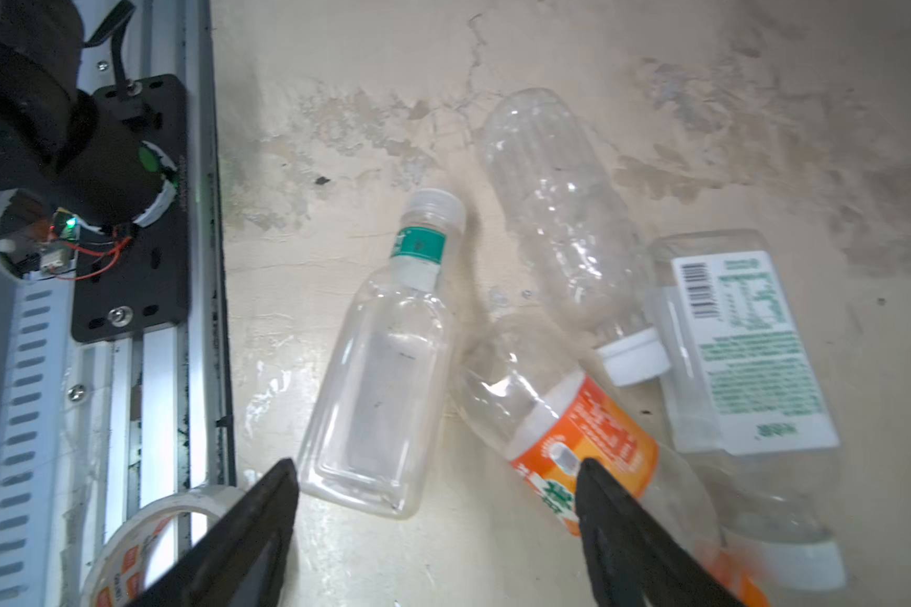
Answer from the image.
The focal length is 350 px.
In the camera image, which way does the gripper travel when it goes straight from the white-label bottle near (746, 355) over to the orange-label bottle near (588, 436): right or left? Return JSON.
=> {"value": "left"}
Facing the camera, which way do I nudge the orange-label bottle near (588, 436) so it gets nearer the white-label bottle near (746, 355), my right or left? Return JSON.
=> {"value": "left"}
